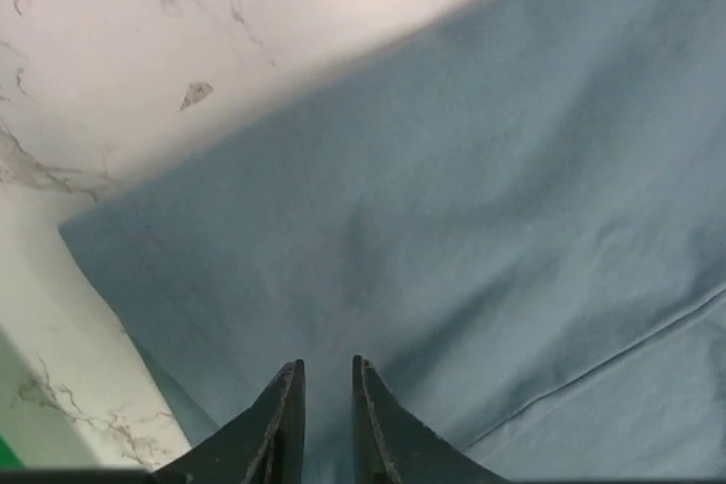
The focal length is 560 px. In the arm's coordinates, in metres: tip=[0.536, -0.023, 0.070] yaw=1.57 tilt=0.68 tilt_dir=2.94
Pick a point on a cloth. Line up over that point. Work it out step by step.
Cloth: pixel (520, 214)
Spot straight below the gripper: (306, 326)
Gap right in the picture ≈ 0.081 m
Gap up in the picture ≈ 0.038 m
Picture right, in the arm's axes = (cos(yaw), sin(yaw)) = (cos(1.57), sin(1.57)) = (0.001, 1.000)
Picture up, in the arm's axes = (-sin(yaw), cos(yaw)) = (-1.000, 0.001)
Move = gap right × picture right + gap up × picture up = 0.081 × (0.001, 1.000) + 0.038 × (-1.000, 0.001) = (-0.038, 0.081) m
Goal = tip + move = (0.536, -0.023) + (-0.038, 0.081) = (0.498, 0.058) m
Distance to move = √((-0.038)² + 0.081²) = 0.089 m
Already lined up (within 0.02 m)? 0.089 ≥ 0.02, so no
